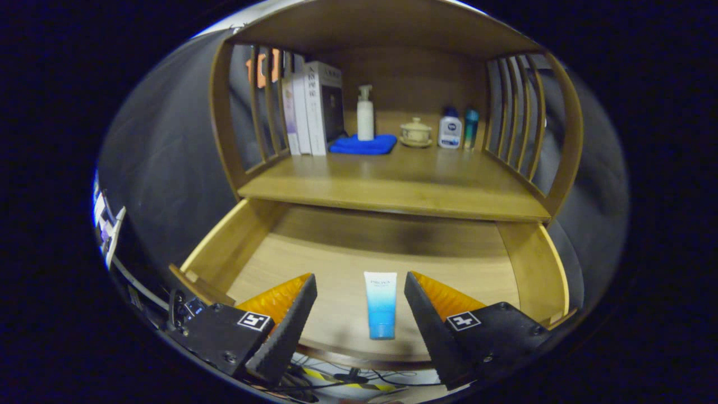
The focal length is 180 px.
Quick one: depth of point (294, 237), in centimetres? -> 32.8 centimetres
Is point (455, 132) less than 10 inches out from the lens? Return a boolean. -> False
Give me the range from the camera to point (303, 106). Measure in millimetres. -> 326 millimetres
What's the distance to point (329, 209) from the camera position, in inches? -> 16.0 inches
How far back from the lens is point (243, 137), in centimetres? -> 82.0 centimetres
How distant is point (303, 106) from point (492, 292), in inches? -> 21.6 inches
